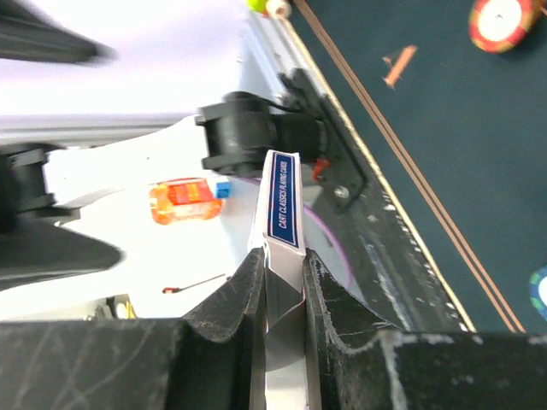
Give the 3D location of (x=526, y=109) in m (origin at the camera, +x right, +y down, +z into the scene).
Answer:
(0.174, -0.065, 0.246)

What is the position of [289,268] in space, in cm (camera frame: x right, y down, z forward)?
(0.5, 2.1, 12.2)

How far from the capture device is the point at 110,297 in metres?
2.362

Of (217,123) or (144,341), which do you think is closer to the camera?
(144,341)

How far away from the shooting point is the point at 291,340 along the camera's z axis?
110mm

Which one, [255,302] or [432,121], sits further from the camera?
[432,121]

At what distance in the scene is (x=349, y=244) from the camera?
444 mm

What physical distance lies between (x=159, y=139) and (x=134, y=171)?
44 mm

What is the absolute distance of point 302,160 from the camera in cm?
44.7

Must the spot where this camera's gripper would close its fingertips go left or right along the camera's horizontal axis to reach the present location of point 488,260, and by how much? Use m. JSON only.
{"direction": "right", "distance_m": 0.166}

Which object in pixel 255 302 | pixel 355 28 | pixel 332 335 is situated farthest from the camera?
pixel 355 28

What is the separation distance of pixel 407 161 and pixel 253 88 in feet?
1.210

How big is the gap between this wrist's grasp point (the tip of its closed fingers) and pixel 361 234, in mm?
292

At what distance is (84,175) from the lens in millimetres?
422

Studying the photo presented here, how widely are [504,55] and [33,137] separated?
2.283ft

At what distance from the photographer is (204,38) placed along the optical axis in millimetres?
639

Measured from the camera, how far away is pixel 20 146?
44.2cm

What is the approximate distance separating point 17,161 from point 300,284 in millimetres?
437

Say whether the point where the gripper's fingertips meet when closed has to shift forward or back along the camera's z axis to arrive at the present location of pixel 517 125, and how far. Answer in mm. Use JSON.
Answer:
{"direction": "forward", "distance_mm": 105}

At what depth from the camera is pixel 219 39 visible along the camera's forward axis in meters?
0.650

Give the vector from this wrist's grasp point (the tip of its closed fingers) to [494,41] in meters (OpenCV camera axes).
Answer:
(0.142, -0.137, 0.092)

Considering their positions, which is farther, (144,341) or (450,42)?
(450,42)

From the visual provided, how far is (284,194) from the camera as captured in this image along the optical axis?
161 millimetres

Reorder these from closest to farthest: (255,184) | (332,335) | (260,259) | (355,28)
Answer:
1. (332,335)
2. (260,259)
3. (355,28)
4. (255,184)

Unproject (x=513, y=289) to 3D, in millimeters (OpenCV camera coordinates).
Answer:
(181, 64, 270)

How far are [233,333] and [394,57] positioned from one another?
0.350 metres

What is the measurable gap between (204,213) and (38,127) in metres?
0.351
